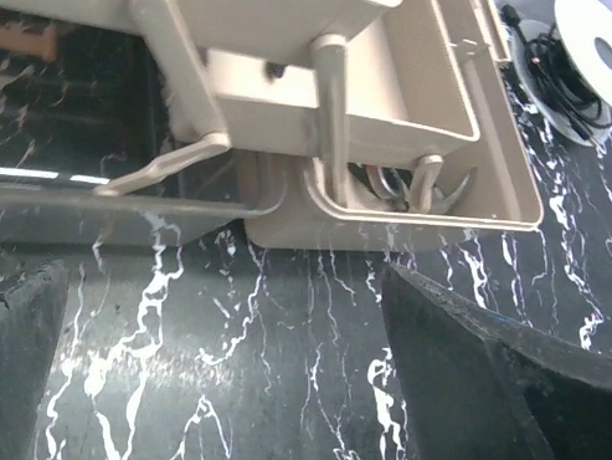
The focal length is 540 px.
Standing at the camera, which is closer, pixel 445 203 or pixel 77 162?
pixel 77 162

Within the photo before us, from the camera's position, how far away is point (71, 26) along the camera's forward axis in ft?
1.221

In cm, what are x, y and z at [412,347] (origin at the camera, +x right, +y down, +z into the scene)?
(2.4, 2.7, 13.1)

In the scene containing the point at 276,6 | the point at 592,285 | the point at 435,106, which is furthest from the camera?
the point at 592,285

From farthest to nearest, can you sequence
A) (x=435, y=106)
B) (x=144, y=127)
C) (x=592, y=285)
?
(x=592, y=285)
(x=144, y=127)
(x=435, y=106)

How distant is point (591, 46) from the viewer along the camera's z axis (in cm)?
71.8

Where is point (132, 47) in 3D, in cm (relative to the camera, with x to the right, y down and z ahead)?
(-13.5, -14.1, 39.8)

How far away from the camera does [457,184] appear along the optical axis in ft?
1.570

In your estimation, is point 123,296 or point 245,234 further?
point 245,234

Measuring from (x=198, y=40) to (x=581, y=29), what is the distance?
0.684 meters

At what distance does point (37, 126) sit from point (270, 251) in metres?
0.189

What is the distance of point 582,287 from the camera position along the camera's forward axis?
2.083 feet

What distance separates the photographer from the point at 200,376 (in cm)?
34.6

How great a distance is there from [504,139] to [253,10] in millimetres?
325

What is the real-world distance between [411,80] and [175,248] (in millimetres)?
189

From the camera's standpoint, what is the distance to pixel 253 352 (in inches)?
14.73

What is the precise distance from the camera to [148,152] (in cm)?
37.7

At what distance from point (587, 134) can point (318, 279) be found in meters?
0.487

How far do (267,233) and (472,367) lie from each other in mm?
282

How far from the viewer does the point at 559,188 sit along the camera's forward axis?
0.682 meters

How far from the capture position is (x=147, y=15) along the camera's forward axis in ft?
0.539

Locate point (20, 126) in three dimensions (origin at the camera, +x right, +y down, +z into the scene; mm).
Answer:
(-187, -68, 327)

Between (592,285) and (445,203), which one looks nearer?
(445,203)
